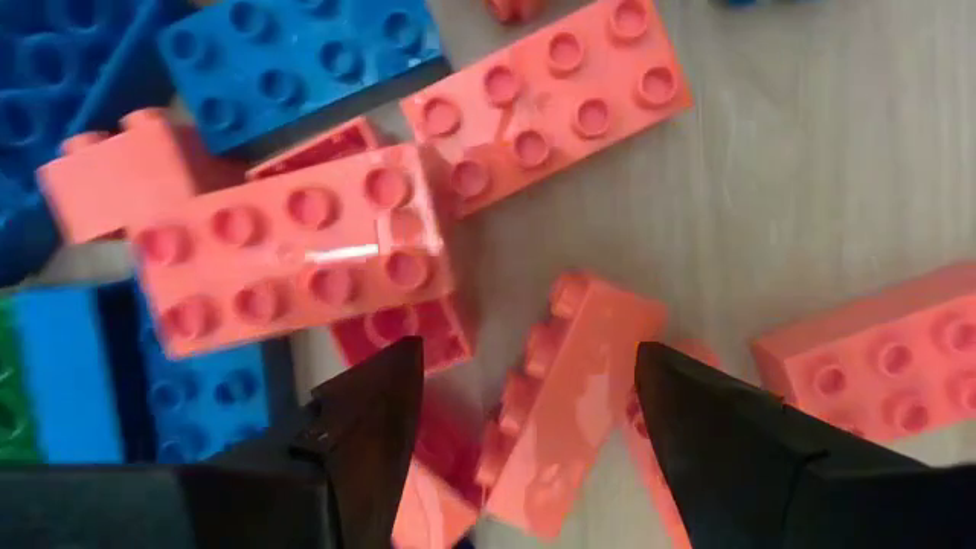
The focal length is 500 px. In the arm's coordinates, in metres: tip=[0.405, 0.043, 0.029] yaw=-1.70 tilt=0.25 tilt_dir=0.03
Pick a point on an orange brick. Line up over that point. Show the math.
Orange brick: at (127, 174)
Spot straight below the gripper: (536, 355)
Offset right in the picture: about -0.093 m
Offset up in the picture: about 0.042 m
Picture right, in the arm's axes = (cos(yaw), sin(yaw)) = (cos(-1.70), sin(-1.70)) = (-0.129, -0.992)
Picture up, in the arm's axes = (-sin(yaw), cos(yaw)) = (0.992, -0.129)
Move = offset right * picture right + offset up * picture up = -0.093 * (-0.129, -0.992) + 0.042 * (0.992, -0.129) = (0.054, 0.087) m
Goal = tip + move = (0.405, 0.043) + (0.054, 0.087) = (0.459, 0.130) m
Length of the move = sqrt(0.054^2 + 0.087^2) = 0.102 m
Lined up before moving (within 0.02 m)? 0.102 >= 0.02, so no
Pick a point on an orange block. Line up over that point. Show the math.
Orange block: at (584, 83)
Spot straight below the gripper: (536, 355)
Offset right in the picture: about 0.010 m
Offset up in the picture: about 0.063 m
Picture right, in the arm's axes = (cos(yaw), sin(yaw)) = (cos(-1.70), sin(-1.70)) = (-0.129, -0.992)
Picture up, in the arm's axes = (-sin(yaw), cos(yaw)) = (0.992, -0.129)
Move = offset right * picture right + offset up * picture up = 0.010 * (-0.129, -0.992) + 0.063 * (0.992, -0.129) = (0.061, -0.018) m
Goal = tip + move = (0.405, 0.043) + (0.061, -0.018) = (0.466, 0.025) m
Length of the move = sqrt(0.061^2 + (-0.018)^2) = 0.064 m
Lined up before moving (within 0.02 m)? 0.064 >= 0.02, so no
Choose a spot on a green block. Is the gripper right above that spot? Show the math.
Green block: at (16, 403)
Spot straight below the gripper: (536, 355)
Offset right in the picture: about -0.137 m
Offset up in the picture: about -0.016 m
Picture right, in the arm's axes = (cos(yaw), sin(yaw)) = (cos(-1.70), sin(-1.70)) = (-0.129, -0.992)
Picture up, in the arm's axes = (-sin(yaw), cos(yaw)) = (0.992, -0.129)
Move = offset right * picture right + offset up * picture up = -0.137 * (-0.129, -0.992) + (-0.016) * (0.992, -0.129) = (0.002, 0.138) m
Goal = tip + move = (0.405, 0.043) + (0.002, 0.138) = (0.407, 0.181) m
Length of the move = sqrt(0.002^2 + 0.138^2) = 0.138 m
Lined up (within 0.02 m)? 0.138 >= 0.02, so no
